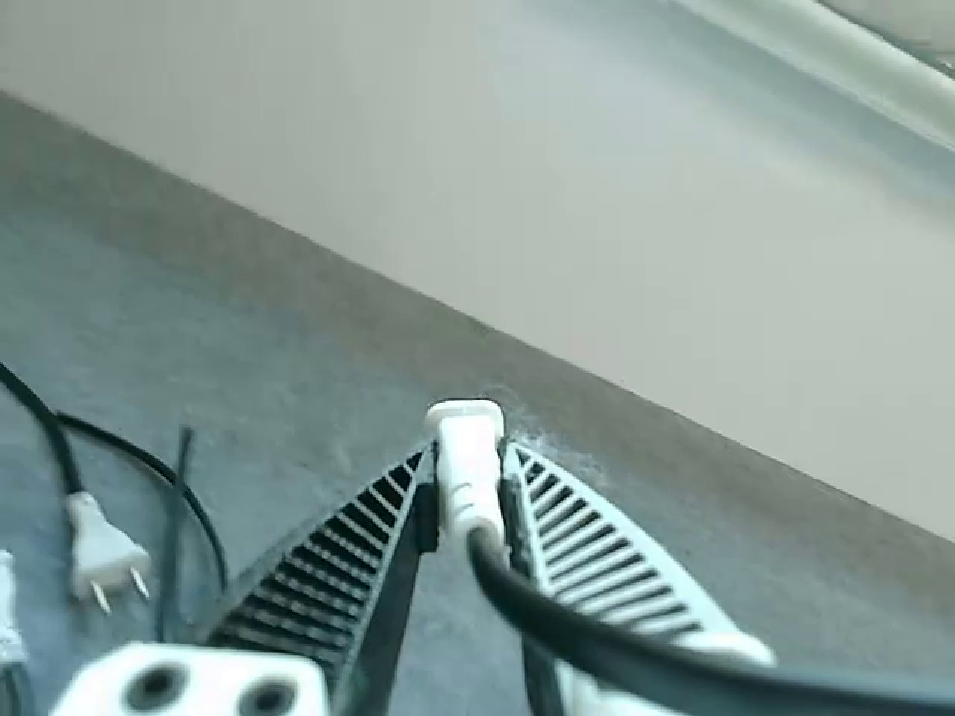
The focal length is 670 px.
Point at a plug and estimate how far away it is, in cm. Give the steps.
Pixel: (464, 436)
Opposite edges: (437, 477), (501, 476)
Size in pixels = sqrt((501 - 437)**2 + (477 - 476)**2) = 64 px
Real size ~ 1.2 cm
Distance from the camera = focal length * real size / size in pixels = 670 * 1.2 / 64 = 12.6 cm
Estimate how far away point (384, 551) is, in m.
0.10
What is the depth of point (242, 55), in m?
0.45
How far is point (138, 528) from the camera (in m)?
0.26
